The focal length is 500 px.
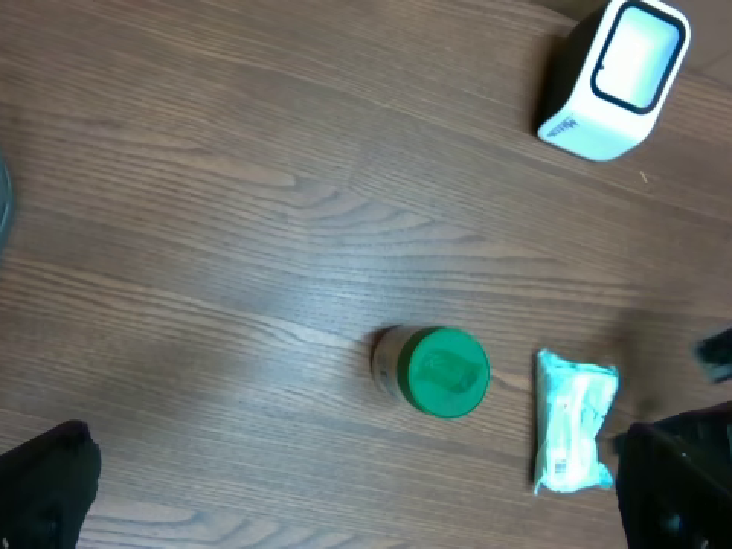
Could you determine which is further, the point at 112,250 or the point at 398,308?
the point at 398,308

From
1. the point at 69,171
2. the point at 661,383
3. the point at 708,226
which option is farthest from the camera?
the point at 708,226

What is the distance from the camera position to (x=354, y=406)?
42.5cm

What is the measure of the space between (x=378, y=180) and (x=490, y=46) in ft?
0.608

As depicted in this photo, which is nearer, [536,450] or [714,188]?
[536,450]

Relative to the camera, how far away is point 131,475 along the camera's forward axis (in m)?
0.369

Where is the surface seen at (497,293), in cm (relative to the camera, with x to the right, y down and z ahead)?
(12.4, 1.8, 47.5)

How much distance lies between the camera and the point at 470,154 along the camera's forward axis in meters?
0.478

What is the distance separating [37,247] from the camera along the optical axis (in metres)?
0.363

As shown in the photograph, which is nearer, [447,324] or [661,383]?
[447,324]

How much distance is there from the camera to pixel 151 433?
37.5 cm

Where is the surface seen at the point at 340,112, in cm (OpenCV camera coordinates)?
(-2.3, -14.6, 44.4)

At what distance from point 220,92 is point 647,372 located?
494mm

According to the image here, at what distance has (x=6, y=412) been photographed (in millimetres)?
348

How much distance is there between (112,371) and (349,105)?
300mm

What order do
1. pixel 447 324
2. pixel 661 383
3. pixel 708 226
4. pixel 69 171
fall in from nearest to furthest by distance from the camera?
pixel 69 171 → pixel 447 324 → pixel 661 383 → pixel 708 226

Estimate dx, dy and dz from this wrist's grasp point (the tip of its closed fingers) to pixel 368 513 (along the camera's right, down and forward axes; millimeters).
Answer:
(7, 170, 326)

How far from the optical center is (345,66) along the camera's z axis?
1.472 feet

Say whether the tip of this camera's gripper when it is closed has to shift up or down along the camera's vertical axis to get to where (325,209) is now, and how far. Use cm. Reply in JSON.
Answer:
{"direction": "up", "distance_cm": 9.0}

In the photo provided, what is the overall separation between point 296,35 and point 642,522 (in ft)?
1.482

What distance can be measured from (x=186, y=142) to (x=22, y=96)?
0.127m

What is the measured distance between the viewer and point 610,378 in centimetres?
49.0

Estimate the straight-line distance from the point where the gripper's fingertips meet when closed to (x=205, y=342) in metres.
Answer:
0.324

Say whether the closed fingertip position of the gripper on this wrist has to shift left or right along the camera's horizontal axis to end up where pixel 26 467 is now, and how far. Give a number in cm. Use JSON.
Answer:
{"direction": "left", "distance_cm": 4.7}

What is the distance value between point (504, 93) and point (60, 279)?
1.418 ft

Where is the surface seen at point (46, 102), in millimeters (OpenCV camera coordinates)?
(-251, -135, 373)

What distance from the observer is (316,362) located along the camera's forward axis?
418 mm
